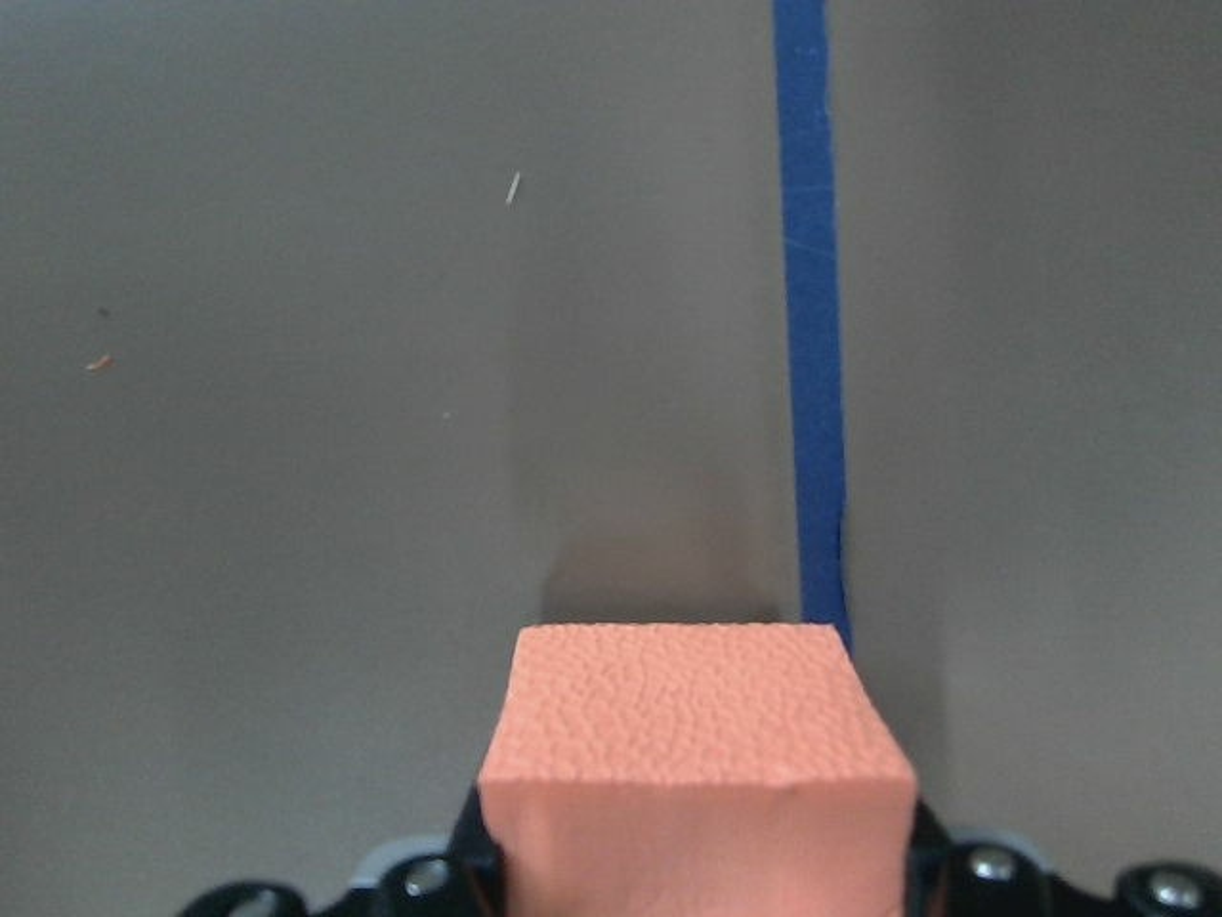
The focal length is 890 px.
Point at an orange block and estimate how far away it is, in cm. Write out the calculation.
Location: (680, 768)
Endpoints: (482, 770), (911, 770)
Size in the image = 911 - 482 = 429 px
True size ≈ 6.1 cm
Distance from the camera = focal length * true size / size in the image = 890 * 6.1 / 429 = 12.7 cm
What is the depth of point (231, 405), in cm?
17.9
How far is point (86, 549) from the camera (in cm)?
18.4
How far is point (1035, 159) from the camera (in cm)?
16.7
